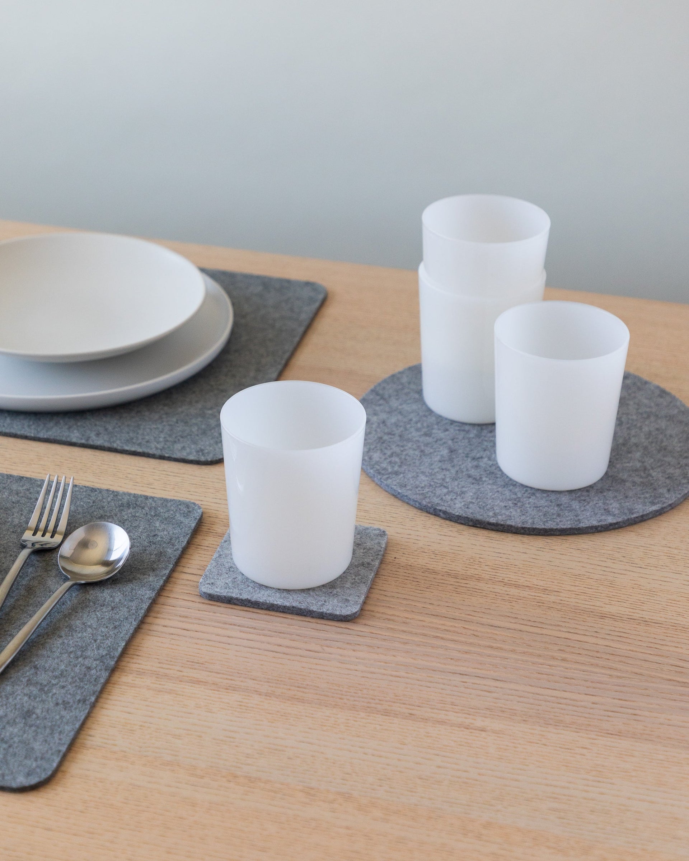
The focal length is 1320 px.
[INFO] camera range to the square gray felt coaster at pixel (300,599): 735 millimetres
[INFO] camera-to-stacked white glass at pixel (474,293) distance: 853 millimetres
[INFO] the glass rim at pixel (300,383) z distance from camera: 754 millimetres
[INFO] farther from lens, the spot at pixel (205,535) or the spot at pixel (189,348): the spot at pixel (189,348)
